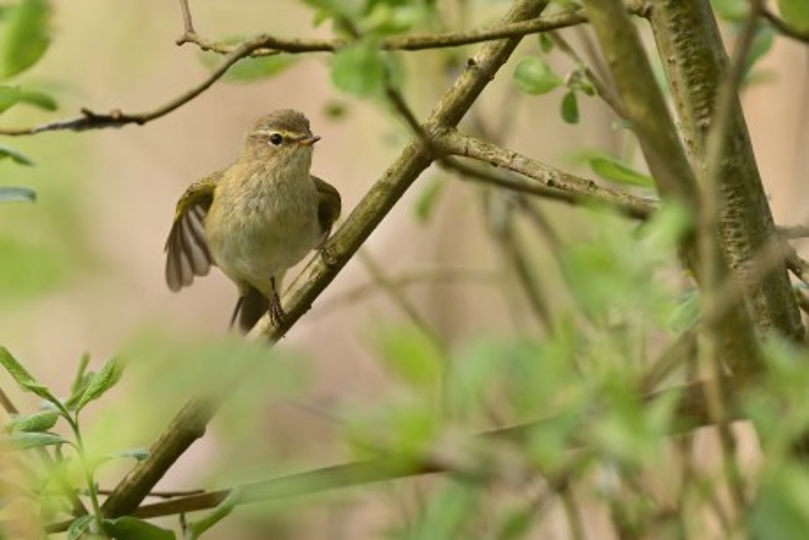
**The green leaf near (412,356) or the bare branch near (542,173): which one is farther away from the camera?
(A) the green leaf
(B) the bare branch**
(B)

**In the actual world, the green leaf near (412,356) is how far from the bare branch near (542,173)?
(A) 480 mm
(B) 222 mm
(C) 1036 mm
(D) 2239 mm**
(B)

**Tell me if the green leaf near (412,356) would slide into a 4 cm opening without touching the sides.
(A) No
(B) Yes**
(B)

